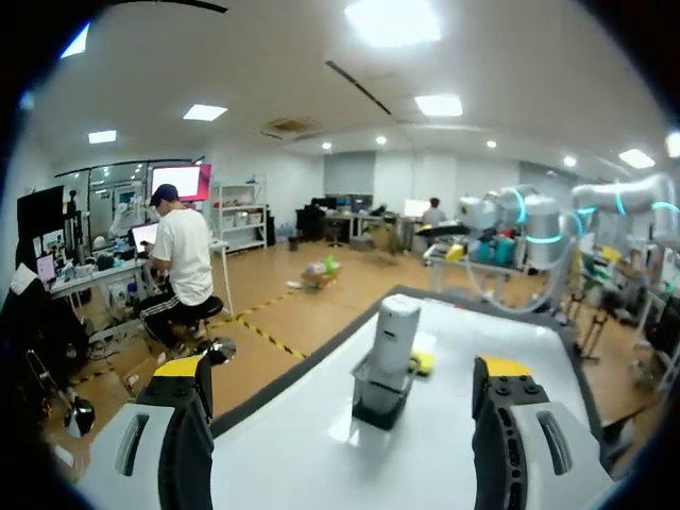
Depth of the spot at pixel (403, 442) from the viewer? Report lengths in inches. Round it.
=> 9 inches
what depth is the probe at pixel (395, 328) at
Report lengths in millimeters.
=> 235 millimeters
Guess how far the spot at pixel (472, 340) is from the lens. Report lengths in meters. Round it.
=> 0.48 meters
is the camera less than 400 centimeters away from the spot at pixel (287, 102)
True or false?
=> true
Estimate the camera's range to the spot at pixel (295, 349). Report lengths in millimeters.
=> 1628 millimeters
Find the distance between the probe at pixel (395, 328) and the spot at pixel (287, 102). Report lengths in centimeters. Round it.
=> 354 centimeters
